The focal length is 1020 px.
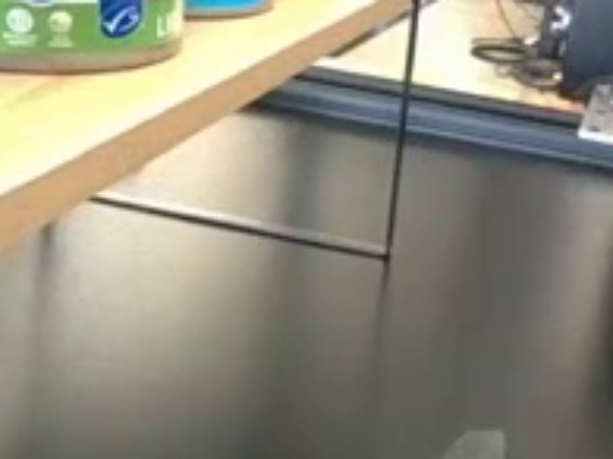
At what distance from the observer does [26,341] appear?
0.47 metres

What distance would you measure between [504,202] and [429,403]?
26.4 cm

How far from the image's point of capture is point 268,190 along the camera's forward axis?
0.66m

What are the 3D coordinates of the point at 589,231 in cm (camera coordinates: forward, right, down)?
(64.0, 18.3, 0.1)

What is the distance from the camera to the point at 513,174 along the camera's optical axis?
2.393ft

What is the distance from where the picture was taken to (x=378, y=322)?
508 millimetres

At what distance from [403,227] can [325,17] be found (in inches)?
9.49

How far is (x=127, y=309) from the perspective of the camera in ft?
1.66

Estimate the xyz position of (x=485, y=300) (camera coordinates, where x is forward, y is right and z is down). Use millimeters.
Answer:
(538, 97, 38)

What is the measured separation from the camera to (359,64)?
0.90 meters

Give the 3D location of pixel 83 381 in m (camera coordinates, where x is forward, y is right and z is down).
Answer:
(0.443, -0.091, 0.064)

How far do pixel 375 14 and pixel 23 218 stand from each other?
0.26 meters

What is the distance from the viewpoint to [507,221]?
25.29 inches

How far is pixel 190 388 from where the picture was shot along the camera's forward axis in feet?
1.46

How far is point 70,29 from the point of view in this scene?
28.1cm
